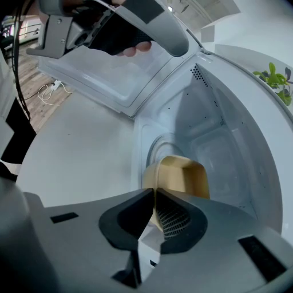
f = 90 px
Distance (the turntable at [154, 150], pixel [163, 82]) (cm)	15.9
the door at [104, 81] z distance from camera (cm)	16.7
estimated depth of the turntable at [154, 150] (cm)	21.6
viewer distance to pixel [187, 86] (cm)	15.1
less depth (pixel [181, 211] vs pixel [163, 82])	pixel [181, 211]
spatial distance the door at [104, 81] to pixel [134, 129] (cm)	14.4
more distant of pixel [231, 183] / pixel [103, 173]	pixel [231, 183]
viewer distance to pixel [164, 132] (cm)	26.4
